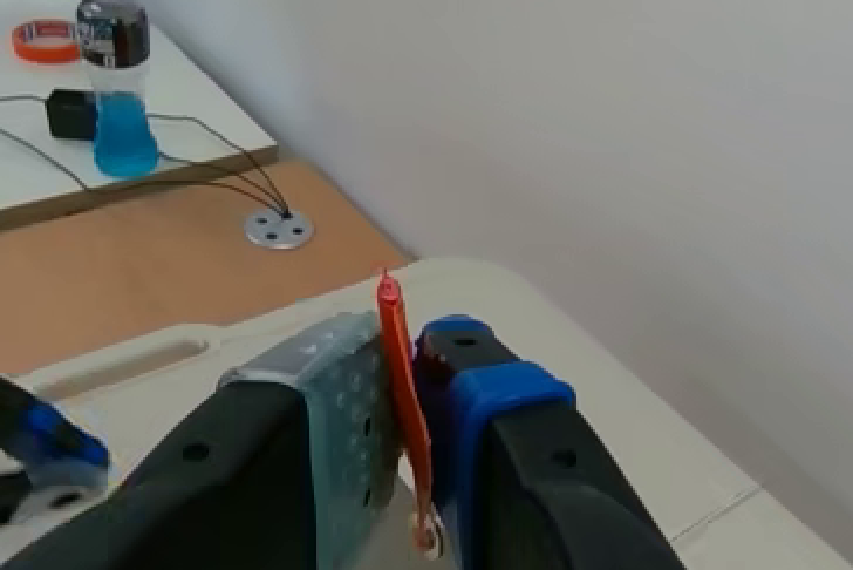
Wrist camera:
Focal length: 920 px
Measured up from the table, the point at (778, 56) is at 17 centimeters.
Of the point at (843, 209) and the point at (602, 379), the point at (843, 209) is higher.
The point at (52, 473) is 16 centimeters above the table.
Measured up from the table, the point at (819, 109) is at 15 centimeters.
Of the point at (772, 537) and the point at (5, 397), the point at (772, 537) is lower.
